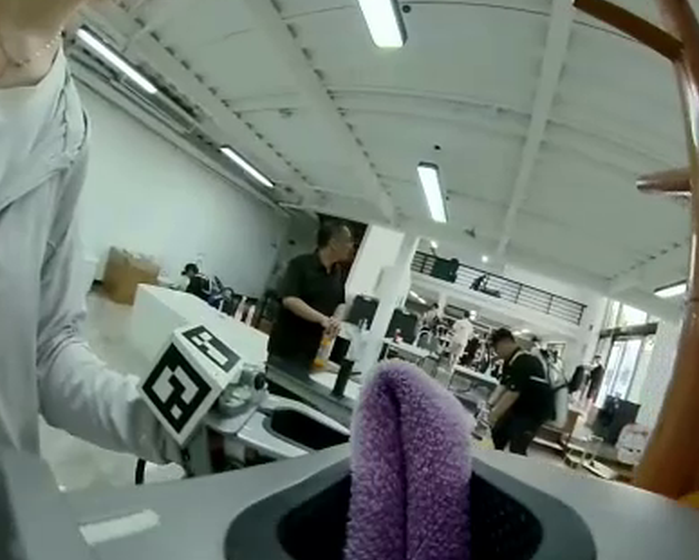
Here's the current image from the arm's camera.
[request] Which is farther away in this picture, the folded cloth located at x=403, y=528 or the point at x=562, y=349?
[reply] point at x=562, y=349
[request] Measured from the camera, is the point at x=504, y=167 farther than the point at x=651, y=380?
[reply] no
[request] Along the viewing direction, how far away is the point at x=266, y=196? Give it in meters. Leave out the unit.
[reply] 5.36
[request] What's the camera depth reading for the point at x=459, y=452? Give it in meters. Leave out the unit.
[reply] 0.07
